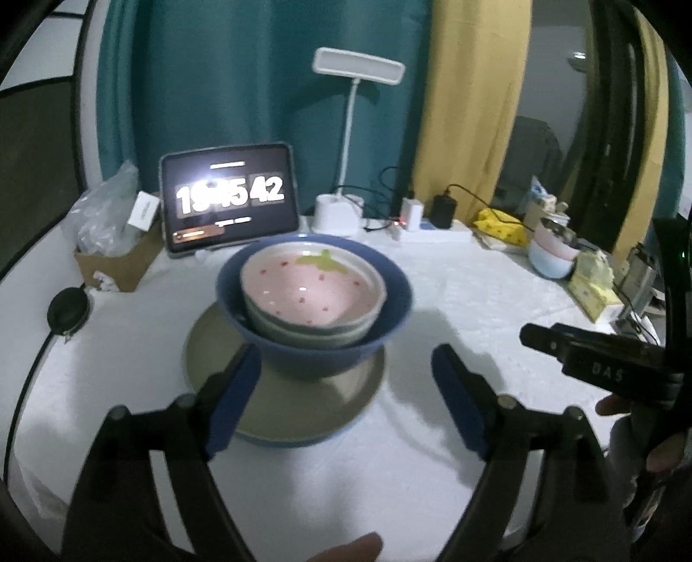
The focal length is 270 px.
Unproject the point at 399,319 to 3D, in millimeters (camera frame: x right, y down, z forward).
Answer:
(43, 31, 200)

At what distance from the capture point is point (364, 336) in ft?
0.68

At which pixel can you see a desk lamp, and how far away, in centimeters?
[341, 207], 47.7 centimeters

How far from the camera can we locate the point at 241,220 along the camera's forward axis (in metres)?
0.42

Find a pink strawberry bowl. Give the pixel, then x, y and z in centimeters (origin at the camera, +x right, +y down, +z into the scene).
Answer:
(309, 289), at (-3.5, 1.1, 27.4)

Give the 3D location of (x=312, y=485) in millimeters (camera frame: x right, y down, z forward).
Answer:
(-26, 164, 163)

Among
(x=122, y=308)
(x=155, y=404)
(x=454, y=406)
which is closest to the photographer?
(x=454, y=406)

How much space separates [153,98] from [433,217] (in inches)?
24.94

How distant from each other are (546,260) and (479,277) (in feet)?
0.56

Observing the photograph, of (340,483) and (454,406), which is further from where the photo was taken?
(340,483)

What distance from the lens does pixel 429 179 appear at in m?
0.52

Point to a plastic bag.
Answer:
(116, 241)

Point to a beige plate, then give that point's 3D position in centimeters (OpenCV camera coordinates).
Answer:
[216, 346], at (-13.2, 6.9, 24.4)

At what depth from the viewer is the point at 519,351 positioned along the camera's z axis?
298mm

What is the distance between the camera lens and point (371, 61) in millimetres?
321

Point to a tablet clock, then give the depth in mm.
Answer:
(229,199), 410 mm

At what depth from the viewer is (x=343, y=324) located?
18.4 cm

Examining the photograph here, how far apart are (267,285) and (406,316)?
0.13 meters

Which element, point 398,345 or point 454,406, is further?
point 398,345

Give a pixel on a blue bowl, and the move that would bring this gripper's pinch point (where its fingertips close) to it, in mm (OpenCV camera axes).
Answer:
(315, 354), offset (-18, 13, 32)

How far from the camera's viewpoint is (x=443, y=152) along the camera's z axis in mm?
476

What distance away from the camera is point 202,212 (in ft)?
1.28

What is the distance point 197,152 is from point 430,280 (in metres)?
0.46
